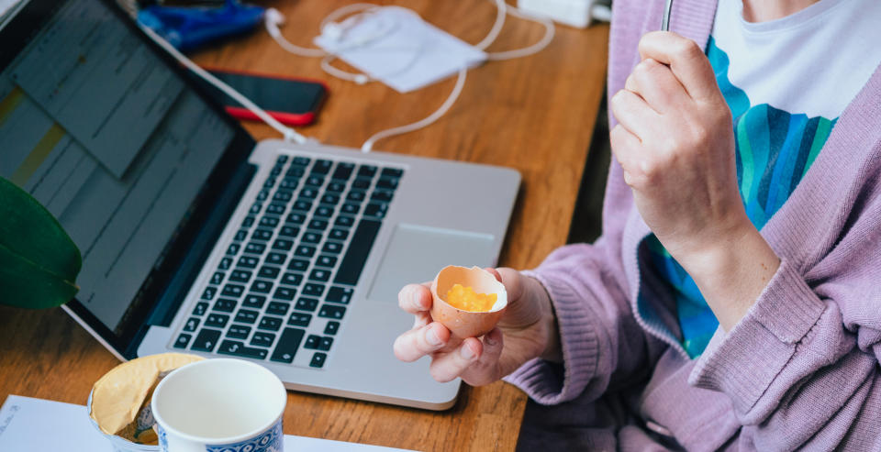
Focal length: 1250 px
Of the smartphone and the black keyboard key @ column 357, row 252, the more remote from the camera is the smartphone.
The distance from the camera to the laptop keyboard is one thousand one hundred eight millimetres.
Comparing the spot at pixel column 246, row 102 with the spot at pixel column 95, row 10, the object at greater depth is the spot at pixel column 246, row 102.
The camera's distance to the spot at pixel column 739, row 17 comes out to one thousand sixty-two millimetres.
